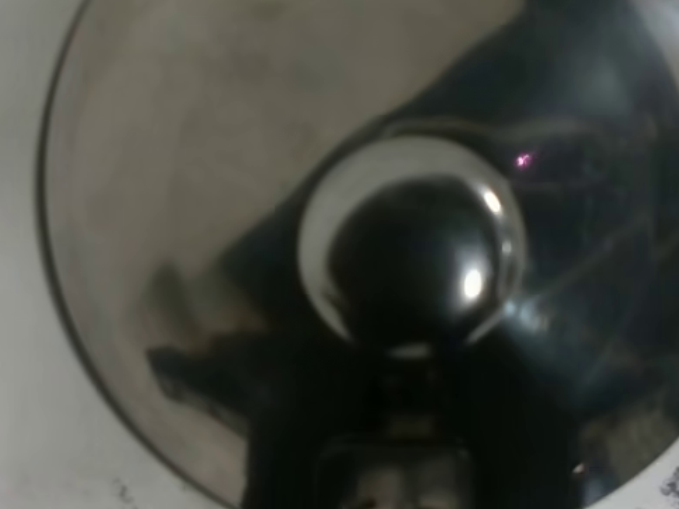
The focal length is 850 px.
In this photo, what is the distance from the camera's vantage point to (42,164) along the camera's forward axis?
183 mm

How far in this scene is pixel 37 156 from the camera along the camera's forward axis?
7.21 inches

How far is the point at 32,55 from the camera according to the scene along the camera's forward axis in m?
0.183

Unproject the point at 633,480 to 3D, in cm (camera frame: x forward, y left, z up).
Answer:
(17.8, -6.2, -4.8)

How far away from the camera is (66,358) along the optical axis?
18.5 cm

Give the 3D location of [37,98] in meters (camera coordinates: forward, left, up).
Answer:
(0.183, 0.063, 0.032)

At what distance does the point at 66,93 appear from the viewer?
0.178m

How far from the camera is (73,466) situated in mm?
187

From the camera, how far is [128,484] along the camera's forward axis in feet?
0.610

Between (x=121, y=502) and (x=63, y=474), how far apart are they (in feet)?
0.045

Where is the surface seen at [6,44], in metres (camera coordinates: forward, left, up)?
(0.183, 0.069, 0.044)

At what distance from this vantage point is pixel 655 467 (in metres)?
0.178

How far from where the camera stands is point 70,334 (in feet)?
0.607
